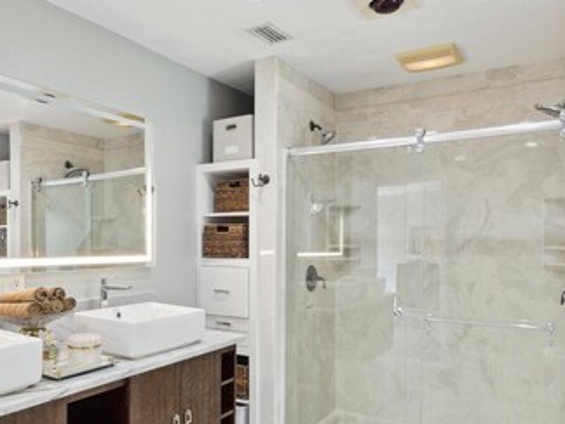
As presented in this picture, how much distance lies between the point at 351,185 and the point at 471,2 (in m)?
1.23

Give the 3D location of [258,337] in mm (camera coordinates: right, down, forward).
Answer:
(-151, 755, 3029)

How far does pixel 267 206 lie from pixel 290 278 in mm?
478

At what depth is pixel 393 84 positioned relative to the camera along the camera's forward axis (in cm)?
373

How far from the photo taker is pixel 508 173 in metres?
3.04

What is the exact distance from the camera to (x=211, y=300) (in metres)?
3.13

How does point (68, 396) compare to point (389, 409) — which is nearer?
point (68, 396)

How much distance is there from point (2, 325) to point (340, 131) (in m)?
2.72

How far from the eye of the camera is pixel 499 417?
3227mm

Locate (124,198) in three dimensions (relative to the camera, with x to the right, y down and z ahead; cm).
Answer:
(-85, -7, 268)

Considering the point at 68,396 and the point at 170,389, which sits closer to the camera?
the point at 68,396

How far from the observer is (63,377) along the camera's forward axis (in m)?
1.68

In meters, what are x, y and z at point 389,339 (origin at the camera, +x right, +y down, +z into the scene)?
(0.66, 0.81, 3.30)

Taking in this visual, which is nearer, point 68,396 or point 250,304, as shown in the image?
point 68,396

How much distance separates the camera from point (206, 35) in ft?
9.02

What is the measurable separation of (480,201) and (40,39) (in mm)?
2487

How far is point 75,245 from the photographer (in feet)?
7.81

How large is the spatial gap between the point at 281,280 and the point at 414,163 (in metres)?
1.02

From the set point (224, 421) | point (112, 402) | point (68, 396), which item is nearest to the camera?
point (68, 396)

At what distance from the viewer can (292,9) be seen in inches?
98.6

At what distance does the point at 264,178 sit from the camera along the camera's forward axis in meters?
3.05

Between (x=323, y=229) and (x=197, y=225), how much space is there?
0.83 meters

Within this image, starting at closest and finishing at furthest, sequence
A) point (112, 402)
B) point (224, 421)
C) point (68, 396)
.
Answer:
point (68, 396) → point (112, 402) → point (224, 421)
